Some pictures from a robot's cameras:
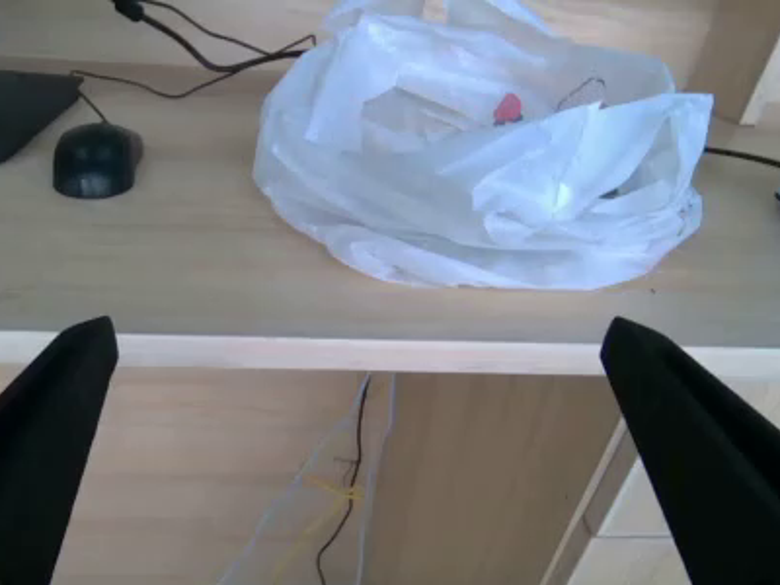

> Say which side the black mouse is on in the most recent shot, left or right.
left
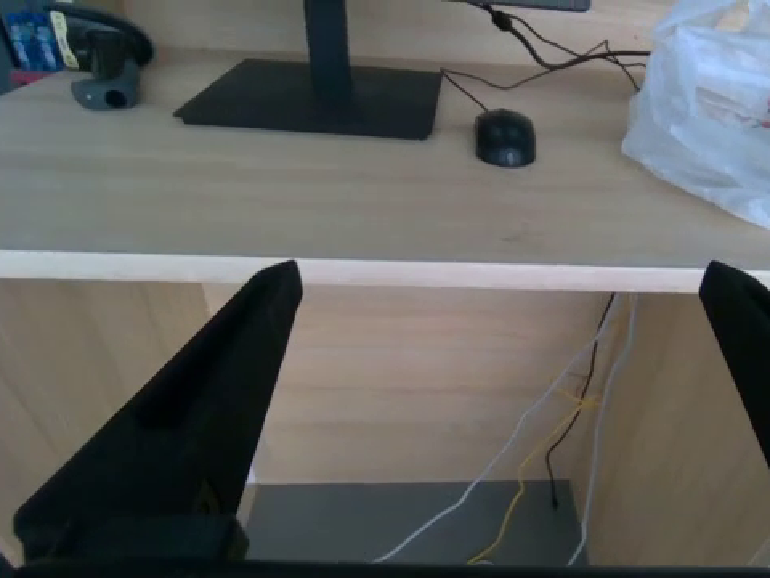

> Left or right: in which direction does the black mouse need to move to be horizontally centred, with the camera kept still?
left
